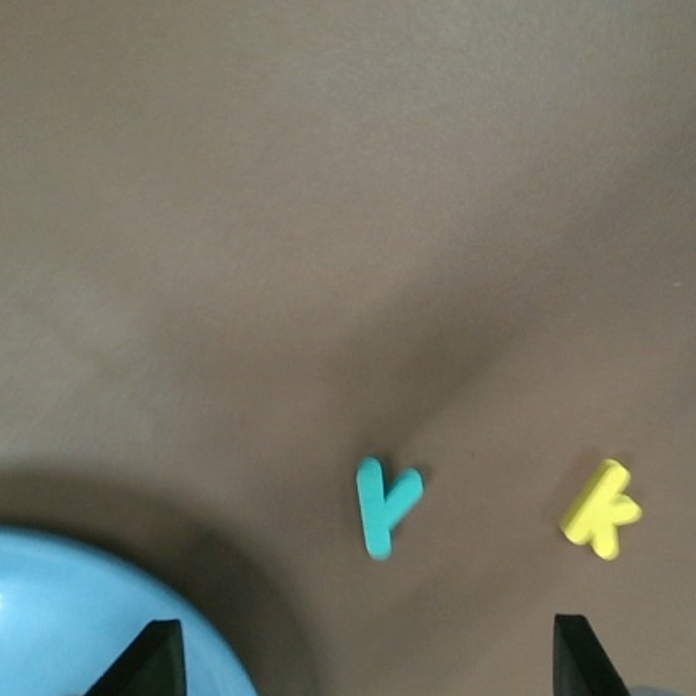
How far off is the blue plate seen at x=5, y=646 from the hand's fingertips, in mm?

Approximately 151 mm

